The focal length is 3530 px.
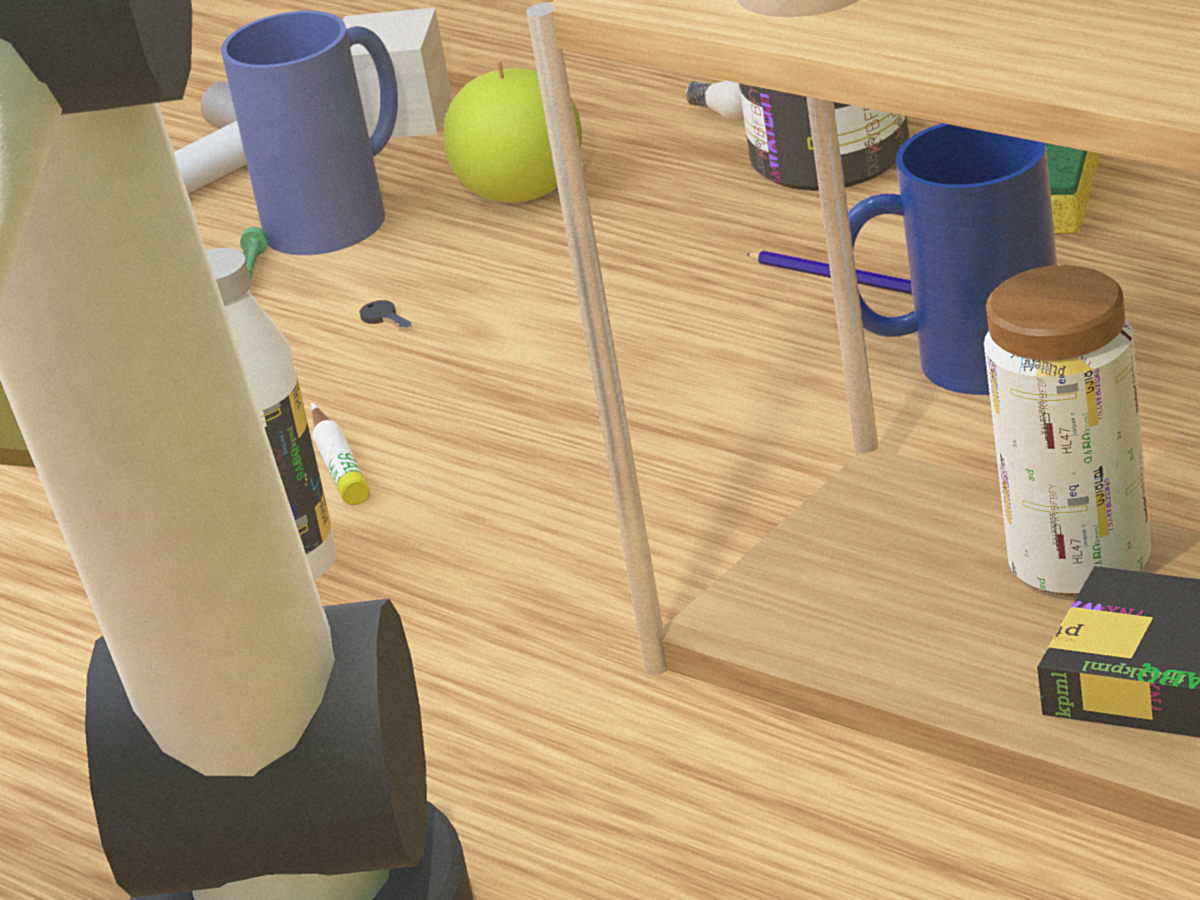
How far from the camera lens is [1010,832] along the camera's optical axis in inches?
55.69

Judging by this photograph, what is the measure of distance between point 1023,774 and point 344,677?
0.295 m

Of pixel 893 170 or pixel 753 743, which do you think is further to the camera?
pixel 893 170

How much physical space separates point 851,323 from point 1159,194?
304 mm

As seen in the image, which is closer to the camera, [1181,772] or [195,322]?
[195,322]

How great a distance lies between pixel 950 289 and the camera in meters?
1.674

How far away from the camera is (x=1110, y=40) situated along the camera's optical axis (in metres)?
1.285

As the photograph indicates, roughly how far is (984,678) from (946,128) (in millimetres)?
333

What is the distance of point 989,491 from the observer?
1.598 meters

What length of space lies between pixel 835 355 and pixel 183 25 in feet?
2.289

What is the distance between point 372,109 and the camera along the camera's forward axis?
79.89 inches

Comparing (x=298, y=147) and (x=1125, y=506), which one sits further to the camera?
(x=298, y=147)

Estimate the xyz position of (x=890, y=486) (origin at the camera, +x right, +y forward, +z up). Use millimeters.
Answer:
(133, 1614, -17)

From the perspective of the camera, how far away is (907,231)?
168.1 centimetres

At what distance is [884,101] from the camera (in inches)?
51.06

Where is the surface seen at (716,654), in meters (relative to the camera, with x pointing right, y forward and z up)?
(0.050, 1.523, -0.088)

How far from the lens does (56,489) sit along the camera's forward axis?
1218 mm
